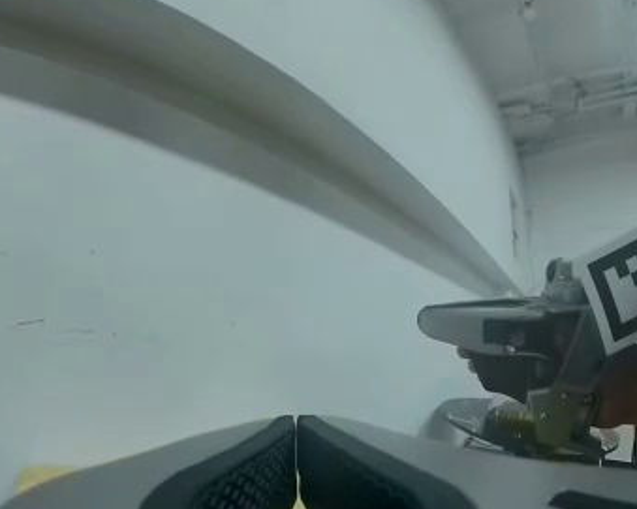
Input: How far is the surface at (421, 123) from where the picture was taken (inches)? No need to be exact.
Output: I'd estimate 35 inches.
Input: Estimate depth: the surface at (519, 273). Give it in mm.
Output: The surface at (519, 273) sits about 2069 millimeters away.
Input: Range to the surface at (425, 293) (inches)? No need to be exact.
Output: I'd estimate 45 inches.
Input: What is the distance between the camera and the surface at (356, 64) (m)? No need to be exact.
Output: Somewhere near 0.64 meters.
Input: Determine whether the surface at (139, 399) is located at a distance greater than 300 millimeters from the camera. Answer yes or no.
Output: Yes.
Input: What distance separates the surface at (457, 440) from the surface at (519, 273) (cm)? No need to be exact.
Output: Around 137 centimeters.
